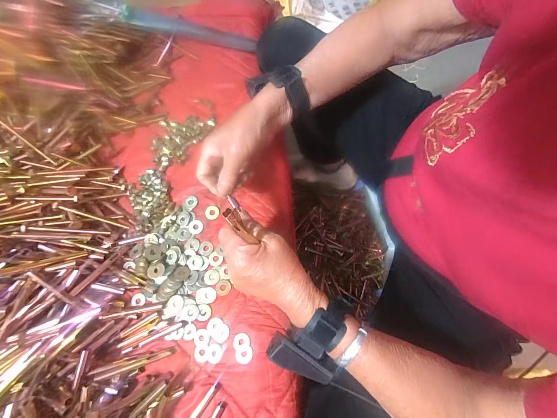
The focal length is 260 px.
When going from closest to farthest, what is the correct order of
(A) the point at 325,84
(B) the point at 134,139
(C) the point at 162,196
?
(A) the point at 325,84
(C) the point at 162,196
(B) the point at 134,139

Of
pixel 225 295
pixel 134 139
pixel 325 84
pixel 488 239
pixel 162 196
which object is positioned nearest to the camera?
pixel 488 239

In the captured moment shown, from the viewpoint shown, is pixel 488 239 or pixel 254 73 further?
pixel 254 73

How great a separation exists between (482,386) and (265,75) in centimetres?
40.7

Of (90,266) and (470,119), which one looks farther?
(90,266)

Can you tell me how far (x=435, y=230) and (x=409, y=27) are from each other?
234mm

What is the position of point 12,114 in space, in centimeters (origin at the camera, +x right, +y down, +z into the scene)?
(-44.4, -15.8, 43.7)

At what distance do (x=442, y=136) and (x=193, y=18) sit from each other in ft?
1.763

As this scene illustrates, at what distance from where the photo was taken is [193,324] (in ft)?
1.181

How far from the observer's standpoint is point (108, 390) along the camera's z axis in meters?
0.325

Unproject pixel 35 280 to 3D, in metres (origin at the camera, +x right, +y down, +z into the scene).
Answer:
(-0.315, 0.092, 0.339)

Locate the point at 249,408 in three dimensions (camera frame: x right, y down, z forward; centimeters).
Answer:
(-3.6, 24.7, 32.4)

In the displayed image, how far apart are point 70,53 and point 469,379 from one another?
733 millimetres

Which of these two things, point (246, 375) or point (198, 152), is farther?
point (198, 152)

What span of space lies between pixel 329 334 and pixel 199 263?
8.36 inches

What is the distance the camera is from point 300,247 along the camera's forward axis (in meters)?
0.698

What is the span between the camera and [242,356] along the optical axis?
1.116 feet

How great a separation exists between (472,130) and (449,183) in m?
0.054

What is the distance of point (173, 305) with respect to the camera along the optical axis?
36.4cm

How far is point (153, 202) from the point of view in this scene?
1.371 ft

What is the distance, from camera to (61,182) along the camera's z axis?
1.315ft

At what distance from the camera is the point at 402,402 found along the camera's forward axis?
24.6 centimetres

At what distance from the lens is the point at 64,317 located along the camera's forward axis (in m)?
0.340
